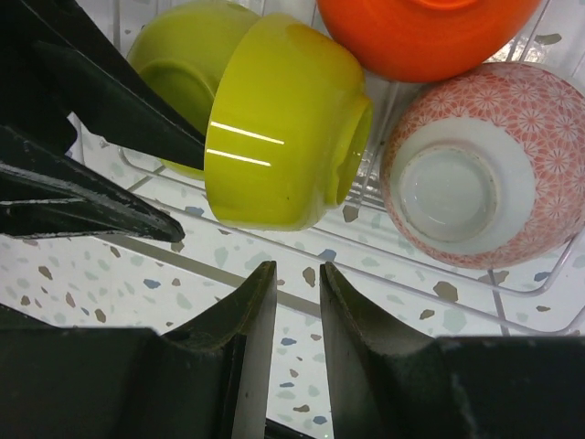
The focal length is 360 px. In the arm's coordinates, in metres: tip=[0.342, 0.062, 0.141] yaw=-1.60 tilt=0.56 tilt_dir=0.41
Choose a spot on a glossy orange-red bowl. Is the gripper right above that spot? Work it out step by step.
Glossy orange-red bowl: pixel (405, 40)
Going straight down, the gripper lands at: (343, 186)
Offset right in the image: about 0.034 m
Offset up in the image: about 0.089 m
Image right, in the arm's axes = (cos(yaw), sin(yaw)) = (cos(-1.60), sin(-1.60)) = (-0.029, -1.000)
Image up, in the arm's axes = (-sin(yaw), cos(yaw)) = (1.000, -0.029)
Move = offset right * image right + offset up * image up = 0.034 * (-0.029, -1.000) + 0.089 * (1.000, -0.029) = (0.088, -0.037) m
Goal = tip + move = (0.342, 0.062) + (0.088, -0.037) = (0.430, 0.025) m
Length of the move = sqrt(0.088^2 + (-0.037)^2) = 0.095 m
Lined up (within 0.02 m)? 0.095 >= 0.02, so no
